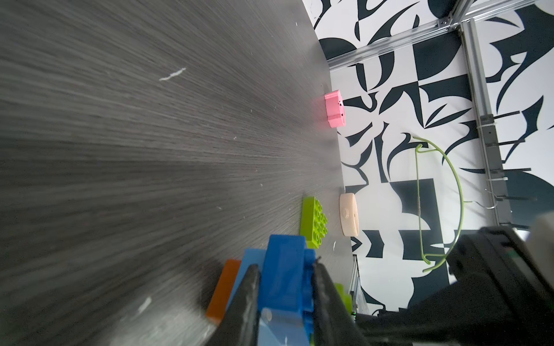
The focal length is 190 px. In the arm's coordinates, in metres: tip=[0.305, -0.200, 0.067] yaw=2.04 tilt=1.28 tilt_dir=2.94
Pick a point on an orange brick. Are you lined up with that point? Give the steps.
Orange brick: at (225, 287)
Going straight down, the gripper lands at: (200, 271)
Gap right in the image ≈ 0.012 m
Gap up in the image ≈ -0.009 m
Image right, in the arm's axes = (cos(yaw), sin(yaw)) = (cos(2.04), sin(2.04)) = (-0.452, 0.892)
Image up, in the arm's axes = (-sin(yaw), cos(yaw)) = (-0.892, -0.452)
Move = gap right · image right + gap up · image up = 0.012 · (-0.452, 0.892) + (-0.009) · (-0.892, -0.452) = (0.003, 0.015) m
Goal = tip + move = (0.305, -0.200) + (0.003, 0.015) = (0.308, -0.185) m
Length of the move = √(0.003² + 0.015²) = 0.015 m
Lined up (within 0.02 m)? 0.015 < 0.02, so yes
